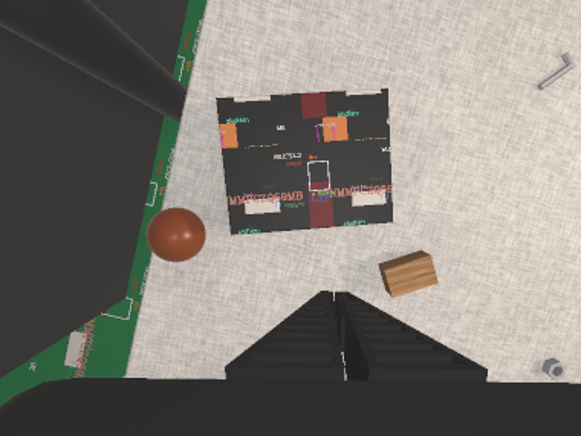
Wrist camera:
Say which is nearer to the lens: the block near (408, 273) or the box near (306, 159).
The box
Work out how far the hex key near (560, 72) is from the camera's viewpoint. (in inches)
10.0 in
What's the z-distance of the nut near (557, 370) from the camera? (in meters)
0.280 m
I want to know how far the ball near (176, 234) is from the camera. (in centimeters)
23.7 cm
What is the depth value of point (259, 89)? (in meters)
0.267 m
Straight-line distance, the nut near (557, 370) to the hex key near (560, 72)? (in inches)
10.7 in
